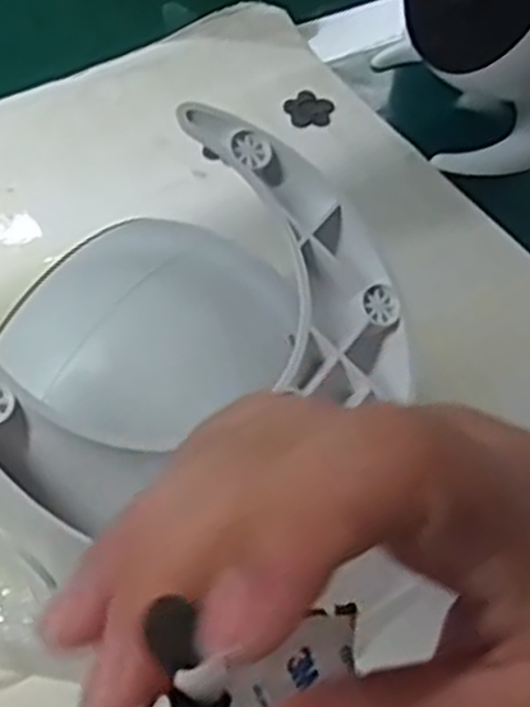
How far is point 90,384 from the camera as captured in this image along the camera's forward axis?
239 mm

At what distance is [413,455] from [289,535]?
20 mm

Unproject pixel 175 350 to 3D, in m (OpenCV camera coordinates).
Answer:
(-0.024, -0.001, 0.245)

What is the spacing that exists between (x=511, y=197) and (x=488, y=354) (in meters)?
0.095

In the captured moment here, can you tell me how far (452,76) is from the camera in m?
0.447

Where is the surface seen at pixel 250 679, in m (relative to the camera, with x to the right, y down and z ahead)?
(-0.003, 0.069, 0.197)

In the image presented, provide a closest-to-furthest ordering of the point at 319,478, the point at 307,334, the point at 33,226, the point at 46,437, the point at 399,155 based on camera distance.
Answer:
the point at 319,478 → the point at 46,437 → the point at 307,334 → the point at 33,226 → the point at 399,155

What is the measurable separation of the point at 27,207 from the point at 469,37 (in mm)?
224

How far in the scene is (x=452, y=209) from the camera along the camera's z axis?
0.444 meters

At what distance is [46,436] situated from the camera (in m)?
0.210

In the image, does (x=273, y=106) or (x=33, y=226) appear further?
(x=273, y=106)

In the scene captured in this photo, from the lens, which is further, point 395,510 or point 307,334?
point 307,334

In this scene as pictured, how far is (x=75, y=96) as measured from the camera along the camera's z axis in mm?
473

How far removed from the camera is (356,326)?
9.61 inches

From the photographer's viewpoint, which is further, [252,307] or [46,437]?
[252,307]

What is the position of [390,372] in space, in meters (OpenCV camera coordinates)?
(0.034, 0.005, 0.246)

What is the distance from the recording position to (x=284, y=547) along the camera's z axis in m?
0.119

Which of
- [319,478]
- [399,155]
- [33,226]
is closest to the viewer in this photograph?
[319,478]

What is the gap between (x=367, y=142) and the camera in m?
0.471

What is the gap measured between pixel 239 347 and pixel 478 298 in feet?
0.642

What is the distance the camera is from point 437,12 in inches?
17.28

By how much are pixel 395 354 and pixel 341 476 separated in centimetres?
12.8

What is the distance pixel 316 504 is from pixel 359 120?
0.388 m
